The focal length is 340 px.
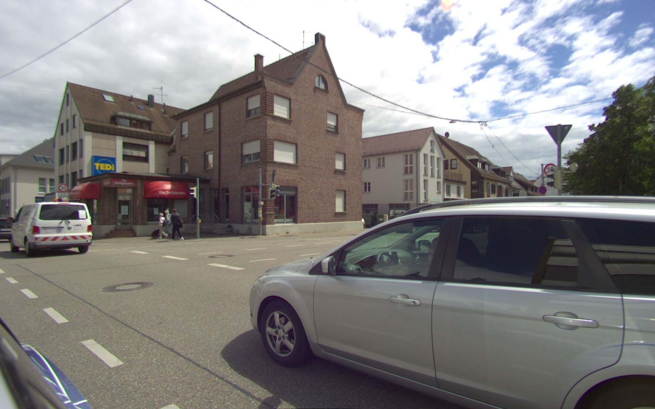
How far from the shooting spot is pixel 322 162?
83.8 feet

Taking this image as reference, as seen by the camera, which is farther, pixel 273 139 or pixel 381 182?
pixel 381 182

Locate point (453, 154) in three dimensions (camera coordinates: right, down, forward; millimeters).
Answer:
(18863, -6754, 48921)

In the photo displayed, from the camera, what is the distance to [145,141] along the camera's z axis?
3751cm

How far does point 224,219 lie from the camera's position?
82.3 feet

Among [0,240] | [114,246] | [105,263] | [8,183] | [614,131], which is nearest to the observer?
[105,263]

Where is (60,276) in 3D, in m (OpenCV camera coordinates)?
(-6.06, 1.64, 7.87)

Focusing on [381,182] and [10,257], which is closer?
[10,257]

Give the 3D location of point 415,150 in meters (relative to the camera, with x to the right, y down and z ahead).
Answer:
(9.51, -5.25, 34.77)

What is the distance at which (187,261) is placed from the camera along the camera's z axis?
1016 centimetres

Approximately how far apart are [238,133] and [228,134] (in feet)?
3.96

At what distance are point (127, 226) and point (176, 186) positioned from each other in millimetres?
5394

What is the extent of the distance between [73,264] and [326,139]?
62.6 feet

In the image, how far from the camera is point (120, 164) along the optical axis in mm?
35572

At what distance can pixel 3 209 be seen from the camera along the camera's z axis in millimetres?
48548

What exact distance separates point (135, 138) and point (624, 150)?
49838 millimetres

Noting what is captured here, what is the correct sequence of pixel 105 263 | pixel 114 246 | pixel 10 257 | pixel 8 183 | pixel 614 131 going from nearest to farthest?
pixel 105 263 < pixel 10 257 < pixel 114 246 < pixel 614 131 < pixel 8 183

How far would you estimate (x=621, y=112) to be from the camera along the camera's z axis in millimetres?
33481

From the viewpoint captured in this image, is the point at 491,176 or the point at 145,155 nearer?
the point at 145,155

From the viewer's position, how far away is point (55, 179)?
135 ft

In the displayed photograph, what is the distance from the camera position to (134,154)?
4213cm

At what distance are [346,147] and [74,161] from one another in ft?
94.4

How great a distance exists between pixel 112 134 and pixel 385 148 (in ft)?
94.5
